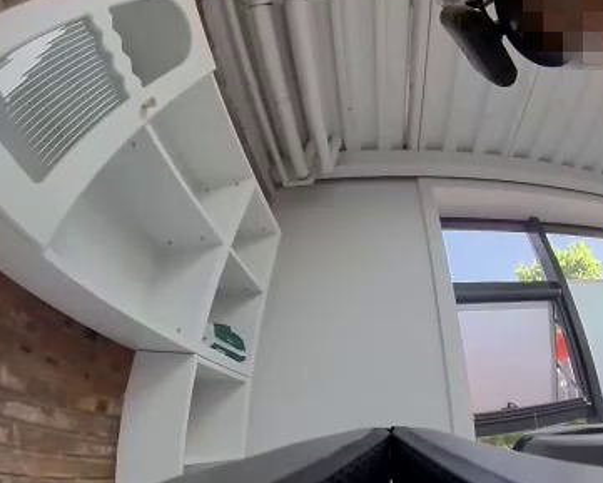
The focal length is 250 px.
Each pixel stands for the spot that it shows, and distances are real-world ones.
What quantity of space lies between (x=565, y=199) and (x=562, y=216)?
0.716ft

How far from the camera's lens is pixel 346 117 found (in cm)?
188.7

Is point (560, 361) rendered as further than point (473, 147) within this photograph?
No

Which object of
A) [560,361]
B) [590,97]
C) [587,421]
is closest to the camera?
[587,421]

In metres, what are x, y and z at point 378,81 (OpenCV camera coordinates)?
(0.453, -1.140, 1.630)

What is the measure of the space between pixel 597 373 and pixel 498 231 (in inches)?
54.18

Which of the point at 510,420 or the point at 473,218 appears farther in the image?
the point at 473,218

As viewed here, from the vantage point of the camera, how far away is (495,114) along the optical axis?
1517mm

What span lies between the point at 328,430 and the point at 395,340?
0.514 meters

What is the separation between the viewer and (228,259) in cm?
88.4

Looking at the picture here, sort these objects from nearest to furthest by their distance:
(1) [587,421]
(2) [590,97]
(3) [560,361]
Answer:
(1) [587,421], (3) [560,361], (2) [590,97]

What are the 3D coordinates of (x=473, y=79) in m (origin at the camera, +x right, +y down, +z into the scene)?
(1.083, -1.228, 1.416)

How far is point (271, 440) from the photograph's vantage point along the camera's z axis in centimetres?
92.9

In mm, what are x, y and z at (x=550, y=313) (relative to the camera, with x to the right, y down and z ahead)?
(1709, 437, 1141)

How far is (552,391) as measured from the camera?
0.822 m

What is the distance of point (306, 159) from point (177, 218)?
121.1 centimetres

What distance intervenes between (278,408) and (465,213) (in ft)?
6.519

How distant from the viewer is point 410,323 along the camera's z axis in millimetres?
1094

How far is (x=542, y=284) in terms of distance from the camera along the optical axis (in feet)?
3.982

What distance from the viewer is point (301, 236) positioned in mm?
1727

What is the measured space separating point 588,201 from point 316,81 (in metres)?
2.402

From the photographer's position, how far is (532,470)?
31mm

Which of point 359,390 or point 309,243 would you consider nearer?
point 359,390
